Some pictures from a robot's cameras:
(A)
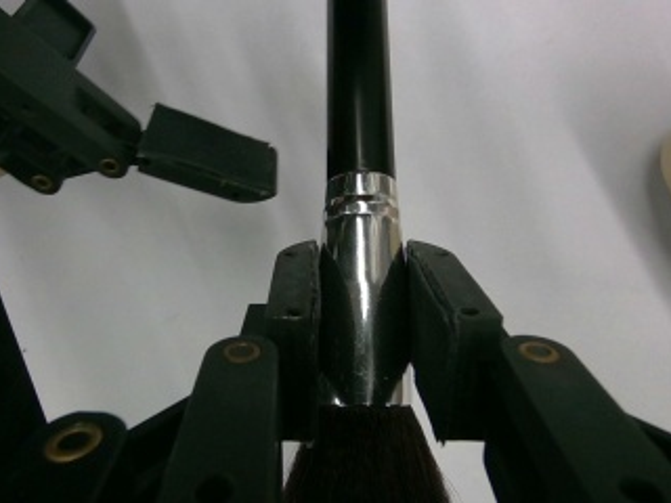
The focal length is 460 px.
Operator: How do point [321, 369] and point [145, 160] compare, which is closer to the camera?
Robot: Point [321, 369].
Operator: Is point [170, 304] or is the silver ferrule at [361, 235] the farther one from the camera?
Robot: Point [170, 304].
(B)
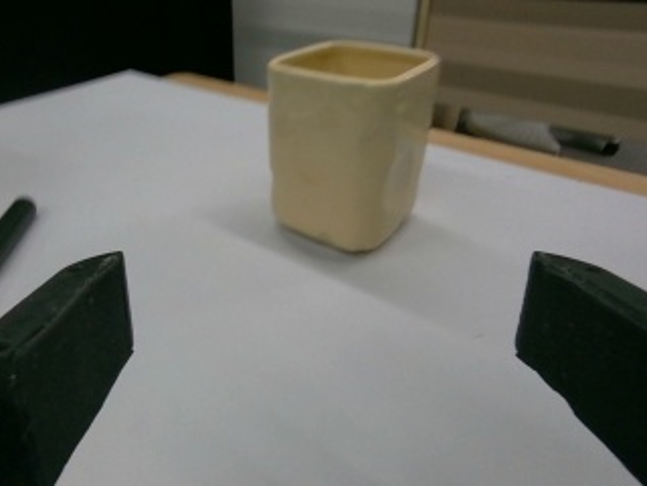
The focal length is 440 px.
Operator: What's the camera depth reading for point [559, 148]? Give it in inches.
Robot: 69.4 in.
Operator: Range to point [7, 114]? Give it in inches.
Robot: 19.0 in.
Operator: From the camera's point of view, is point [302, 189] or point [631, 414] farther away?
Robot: Point [302, 189].
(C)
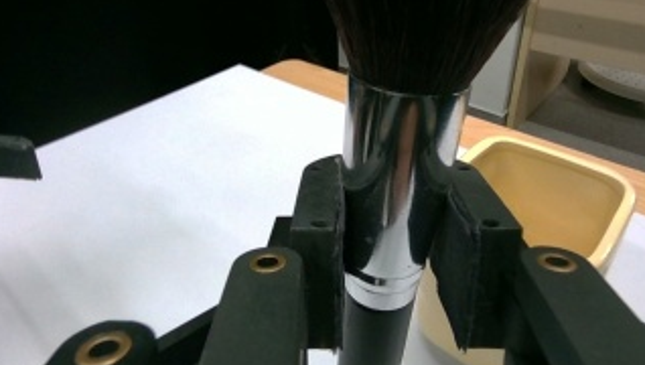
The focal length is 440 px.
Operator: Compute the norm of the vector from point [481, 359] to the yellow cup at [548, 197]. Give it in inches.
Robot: 3.8 in.
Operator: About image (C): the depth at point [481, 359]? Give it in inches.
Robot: 9.3 in.
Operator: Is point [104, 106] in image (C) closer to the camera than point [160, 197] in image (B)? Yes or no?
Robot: No.
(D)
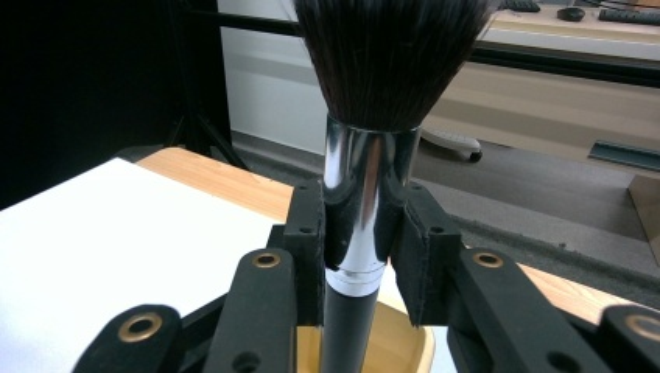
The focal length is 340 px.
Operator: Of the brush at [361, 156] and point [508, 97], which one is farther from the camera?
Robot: Point [508, 97].
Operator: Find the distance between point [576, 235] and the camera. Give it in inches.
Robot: 52.3 in.
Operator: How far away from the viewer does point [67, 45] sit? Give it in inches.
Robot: 39.5 in.
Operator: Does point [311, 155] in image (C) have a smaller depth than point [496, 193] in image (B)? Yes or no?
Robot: No.
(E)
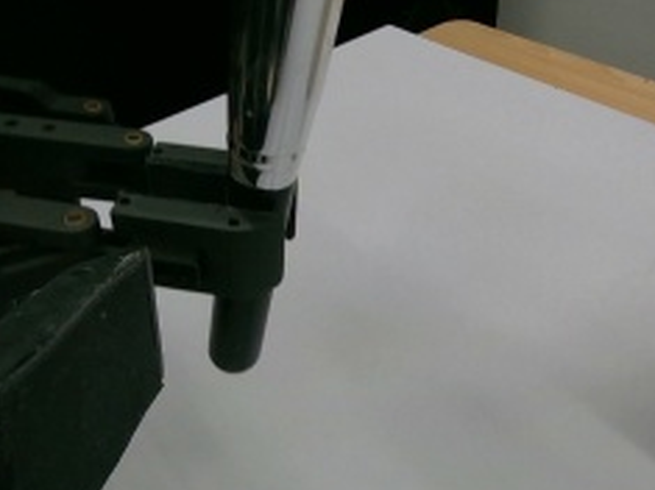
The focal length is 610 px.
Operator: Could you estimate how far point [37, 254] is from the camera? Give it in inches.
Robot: 5.5 in.
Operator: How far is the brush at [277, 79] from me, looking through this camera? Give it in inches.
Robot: 4.8 in.
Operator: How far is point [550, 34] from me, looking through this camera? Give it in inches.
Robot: 64.6 in.
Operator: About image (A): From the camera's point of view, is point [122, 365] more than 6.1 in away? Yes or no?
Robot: Yes.
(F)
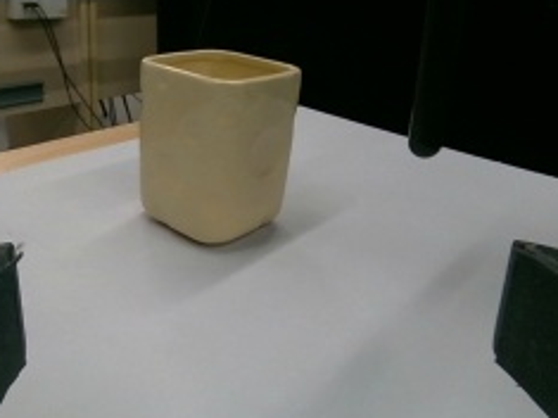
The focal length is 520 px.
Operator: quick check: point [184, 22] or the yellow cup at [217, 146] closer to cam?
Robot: The yellow cup at [217, 146].
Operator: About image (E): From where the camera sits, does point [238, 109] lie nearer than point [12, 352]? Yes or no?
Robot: No.
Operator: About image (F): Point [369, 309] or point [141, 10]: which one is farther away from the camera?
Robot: Point [141, 10].
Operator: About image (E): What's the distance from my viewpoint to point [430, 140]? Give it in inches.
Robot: 17.1 in.
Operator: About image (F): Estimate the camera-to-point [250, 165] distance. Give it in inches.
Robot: 12.7 in.
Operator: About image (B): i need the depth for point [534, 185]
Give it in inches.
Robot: 14.8 in.
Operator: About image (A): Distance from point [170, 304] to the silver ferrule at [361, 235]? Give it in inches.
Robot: 5.7 in.
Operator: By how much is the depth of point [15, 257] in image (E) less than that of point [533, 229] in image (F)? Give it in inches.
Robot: 11.5 in.
